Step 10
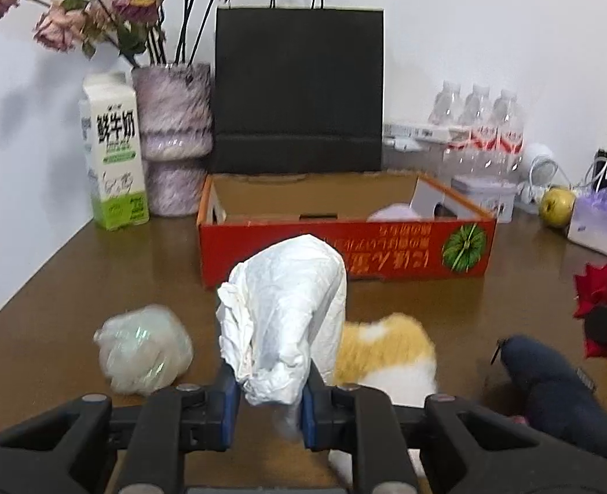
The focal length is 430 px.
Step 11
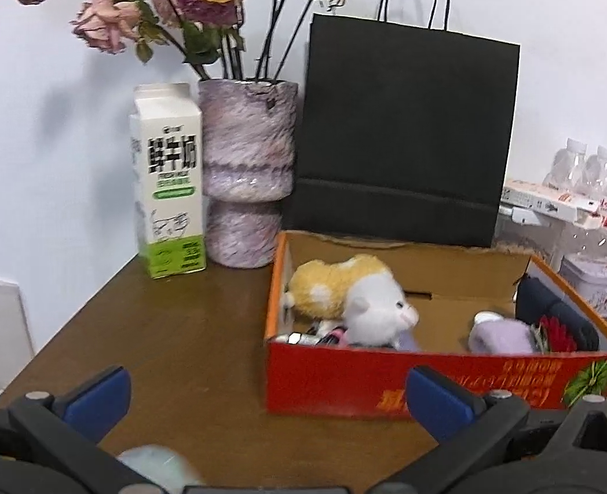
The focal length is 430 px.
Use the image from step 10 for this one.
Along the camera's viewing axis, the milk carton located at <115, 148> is five hundred seventy-seven millimetres out.
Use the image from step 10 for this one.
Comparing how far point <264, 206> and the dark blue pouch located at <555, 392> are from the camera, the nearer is the dark blue pouch located at <555, 392>.
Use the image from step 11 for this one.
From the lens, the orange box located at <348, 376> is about three hundred two millimetres away.
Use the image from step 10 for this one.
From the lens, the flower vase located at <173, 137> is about six hundred eleven millimetres away.
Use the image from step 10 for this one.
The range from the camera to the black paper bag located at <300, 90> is six hundred nineteen millimetres.
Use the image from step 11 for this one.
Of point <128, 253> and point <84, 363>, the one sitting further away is point <128, 253>.
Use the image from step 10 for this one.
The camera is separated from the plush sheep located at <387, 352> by two hundred fifty-three millimetres.
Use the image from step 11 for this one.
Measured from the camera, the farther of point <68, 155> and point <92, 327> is point <68, 155>.
